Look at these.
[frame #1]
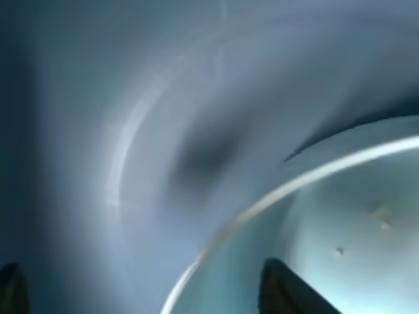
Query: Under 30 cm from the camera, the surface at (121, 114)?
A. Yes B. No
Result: A. Yes
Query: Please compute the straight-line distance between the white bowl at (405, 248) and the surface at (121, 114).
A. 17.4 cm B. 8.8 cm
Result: B. 8.8 cm
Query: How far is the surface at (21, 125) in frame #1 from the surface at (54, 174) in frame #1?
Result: 1.8 cm
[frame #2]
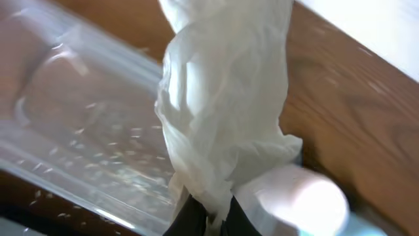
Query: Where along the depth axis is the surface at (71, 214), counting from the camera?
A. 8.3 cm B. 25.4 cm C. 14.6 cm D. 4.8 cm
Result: B. 25.4 cm
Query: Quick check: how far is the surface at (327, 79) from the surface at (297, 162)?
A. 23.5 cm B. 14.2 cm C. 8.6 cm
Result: B. 14.2 cm
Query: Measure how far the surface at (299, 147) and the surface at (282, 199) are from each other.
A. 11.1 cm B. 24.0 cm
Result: A. 11.1 cm
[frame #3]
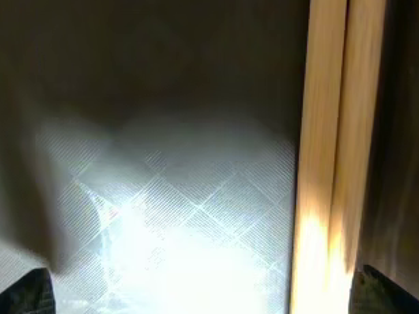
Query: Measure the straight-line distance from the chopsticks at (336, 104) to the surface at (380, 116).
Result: 1.2 cm
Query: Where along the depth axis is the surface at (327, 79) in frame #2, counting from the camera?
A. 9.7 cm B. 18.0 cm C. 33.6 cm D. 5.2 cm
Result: C. 33.6 cm
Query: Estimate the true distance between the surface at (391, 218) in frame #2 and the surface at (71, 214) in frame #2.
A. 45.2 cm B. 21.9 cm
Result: A. 45.2 cm
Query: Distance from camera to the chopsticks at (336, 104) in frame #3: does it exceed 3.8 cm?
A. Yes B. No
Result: A. Yes
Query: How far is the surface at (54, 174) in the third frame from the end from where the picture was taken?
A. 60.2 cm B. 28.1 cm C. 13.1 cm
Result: C. 13.1 cm
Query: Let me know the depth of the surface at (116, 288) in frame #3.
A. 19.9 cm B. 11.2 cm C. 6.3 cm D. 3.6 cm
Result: B. 11.2 cm
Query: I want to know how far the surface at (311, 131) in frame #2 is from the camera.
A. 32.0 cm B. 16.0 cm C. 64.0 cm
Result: A. 32.0 cm
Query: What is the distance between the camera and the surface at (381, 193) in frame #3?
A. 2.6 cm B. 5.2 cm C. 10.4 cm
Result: C. 10.4 cm
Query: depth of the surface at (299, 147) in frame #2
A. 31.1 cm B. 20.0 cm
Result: A. 31.1 cm
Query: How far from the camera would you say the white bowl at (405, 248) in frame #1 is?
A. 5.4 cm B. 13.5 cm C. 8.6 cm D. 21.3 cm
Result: B. 13.5 cm
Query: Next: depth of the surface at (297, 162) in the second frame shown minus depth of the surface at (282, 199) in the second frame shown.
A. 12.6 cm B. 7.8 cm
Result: B. 7.8 cm
